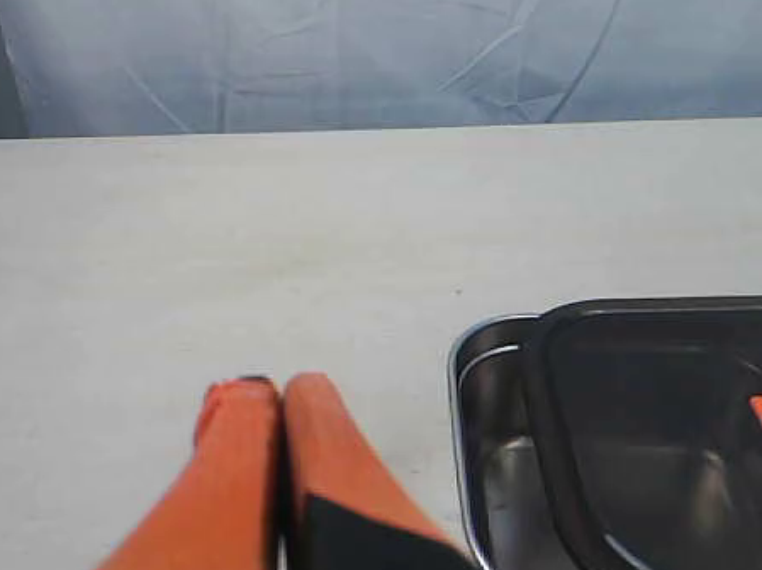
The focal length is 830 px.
how far is the steel lunch box at x=486, y=428 in front of gripper along the direction its pointing
Give it in centimetres.
approx. 20.7 cm

Right or left: which way to slide the gripper toward the steel lunch box at x=486, y=428?
right

